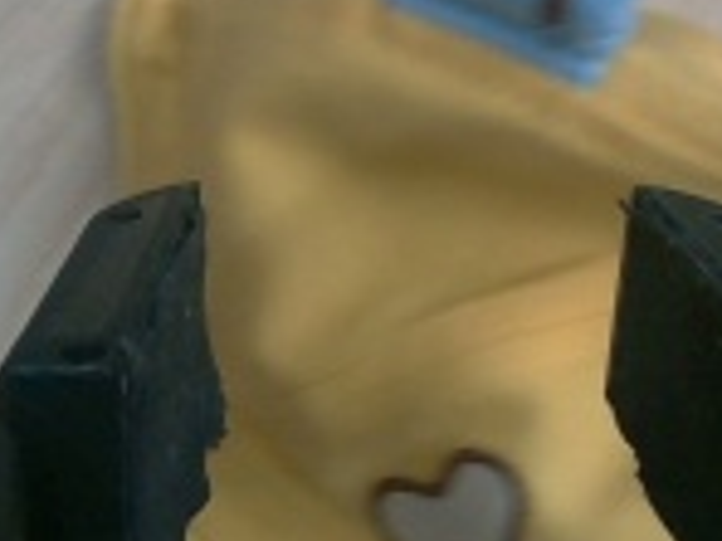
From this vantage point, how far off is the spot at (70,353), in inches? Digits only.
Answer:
3.0
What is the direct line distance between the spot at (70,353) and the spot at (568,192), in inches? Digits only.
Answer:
3.7
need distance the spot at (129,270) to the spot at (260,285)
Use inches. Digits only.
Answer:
3.6
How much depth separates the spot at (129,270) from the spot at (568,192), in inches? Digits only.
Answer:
2.6
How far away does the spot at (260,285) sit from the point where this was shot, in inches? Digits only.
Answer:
7.1
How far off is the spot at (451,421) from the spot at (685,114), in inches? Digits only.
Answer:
2.3
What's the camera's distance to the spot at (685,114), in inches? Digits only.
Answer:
5.5
